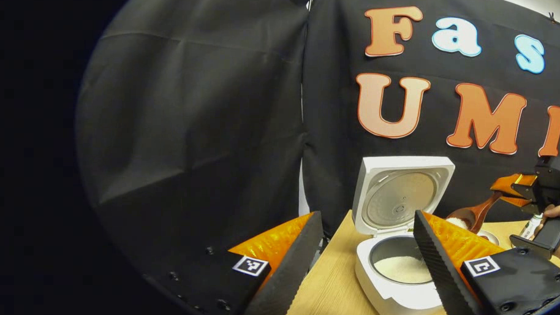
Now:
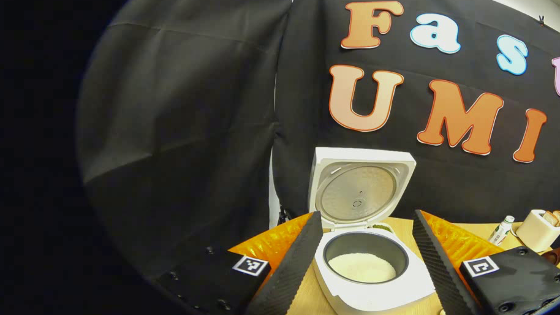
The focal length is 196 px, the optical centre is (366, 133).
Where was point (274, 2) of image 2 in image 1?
[292, 11]
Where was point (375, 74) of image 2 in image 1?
[402, 81]
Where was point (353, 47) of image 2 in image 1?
[378, 55]
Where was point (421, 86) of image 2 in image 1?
[448, 90]
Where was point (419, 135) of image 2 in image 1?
[448, 139]
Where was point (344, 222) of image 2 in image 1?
[387, 228]
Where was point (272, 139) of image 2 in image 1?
[302, 150]
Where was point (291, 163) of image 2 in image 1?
[320, 173]
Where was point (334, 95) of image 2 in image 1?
[363, 104]
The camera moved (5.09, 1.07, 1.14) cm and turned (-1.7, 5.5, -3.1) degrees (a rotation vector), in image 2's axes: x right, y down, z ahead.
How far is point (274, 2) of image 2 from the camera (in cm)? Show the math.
Match in image 1: (292, 11)
Lens distortion: too large to triangulate
Depth ≈ 63.1 cm
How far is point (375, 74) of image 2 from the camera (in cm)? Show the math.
Match in image 1: (402, 81)
Lens distortion: too large to triangulate
Depth ≈ 75.0 cm
